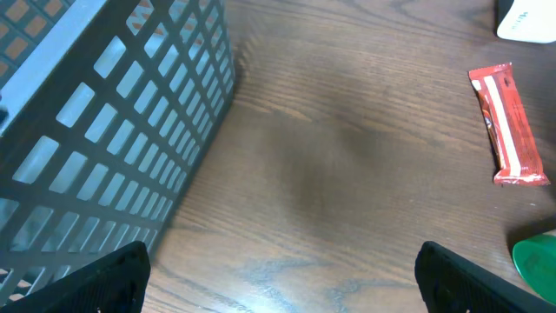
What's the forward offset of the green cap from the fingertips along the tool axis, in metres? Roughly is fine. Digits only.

0.16

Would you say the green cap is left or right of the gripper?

right

